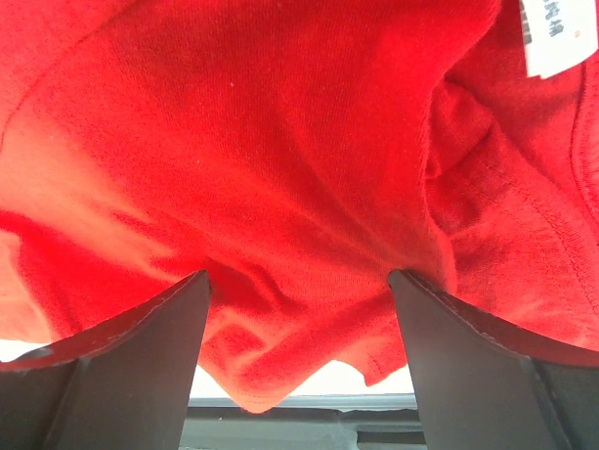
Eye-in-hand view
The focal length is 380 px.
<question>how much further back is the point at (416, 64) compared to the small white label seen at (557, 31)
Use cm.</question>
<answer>That's about 2.0 centimeters.</answer>
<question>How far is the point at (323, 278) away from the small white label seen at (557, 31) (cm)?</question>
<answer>9.7 centimeters or so.</answer>
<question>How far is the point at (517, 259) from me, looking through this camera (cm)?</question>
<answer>Looks like 12.0 centimeters.</answer>
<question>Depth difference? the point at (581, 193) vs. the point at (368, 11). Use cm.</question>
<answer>The point at (581, 193) is 2.1 centimeters farther back.</answer>
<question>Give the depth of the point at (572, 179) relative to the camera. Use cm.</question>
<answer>Estimated at 10.1 centimeters.</answer>
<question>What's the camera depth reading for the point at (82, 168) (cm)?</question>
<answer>About 12.3 centimeters from the camera.</answer>
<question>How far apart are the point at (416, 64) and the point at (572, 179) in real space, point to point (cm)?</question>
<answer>The distance is about 5.5 centimeters.</answer>
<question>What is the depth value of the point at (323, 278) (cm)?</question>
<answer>Maybe 13.8 centimeters.</answer>
